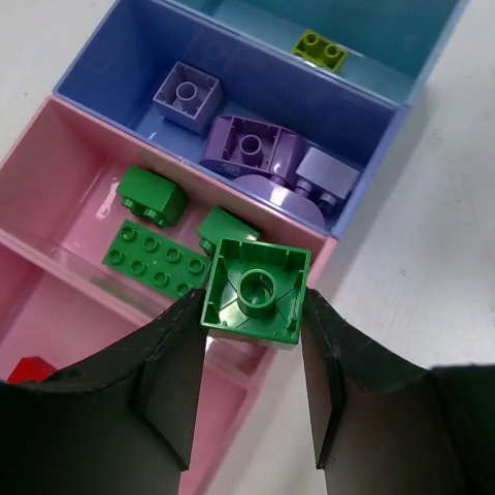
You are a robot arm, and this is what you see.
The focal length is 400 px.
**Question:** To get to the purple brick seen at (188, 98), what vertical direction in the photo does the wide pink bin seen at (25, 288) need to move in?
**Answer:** up

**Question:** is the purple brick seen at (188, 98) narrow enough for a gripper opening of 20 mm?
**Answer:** no

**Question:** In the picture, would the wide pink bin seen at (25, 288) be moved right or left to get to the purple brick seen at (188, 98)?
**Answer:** right

